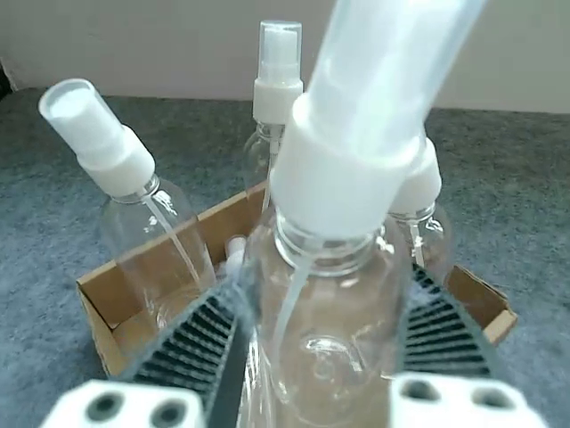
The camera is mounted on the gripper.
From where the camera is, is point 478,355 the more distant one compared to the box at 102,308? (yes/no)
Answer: No.
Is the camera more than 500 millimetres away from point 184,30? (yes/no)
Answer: No.
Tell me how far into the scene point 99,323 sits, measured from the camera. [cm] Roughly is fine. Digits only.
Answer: 21
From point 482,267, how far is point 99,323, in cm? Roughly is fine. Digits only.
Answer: 22
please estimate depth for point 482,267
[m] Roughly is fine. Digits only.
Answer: 0.24
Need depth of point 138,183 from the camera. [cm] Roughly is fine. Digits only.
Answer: 15
